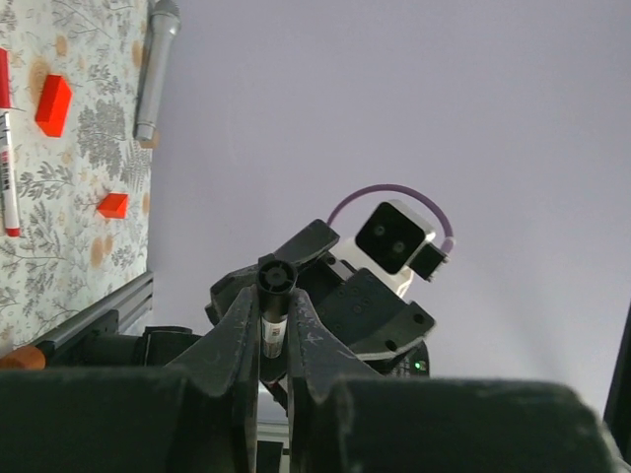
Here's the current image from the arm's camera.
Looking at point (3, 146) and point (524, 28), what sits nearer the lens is point (3, 146).
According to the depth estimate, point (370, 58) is 781 mm from the camera.
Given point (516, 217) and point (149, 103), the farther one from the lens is point (516, 217).
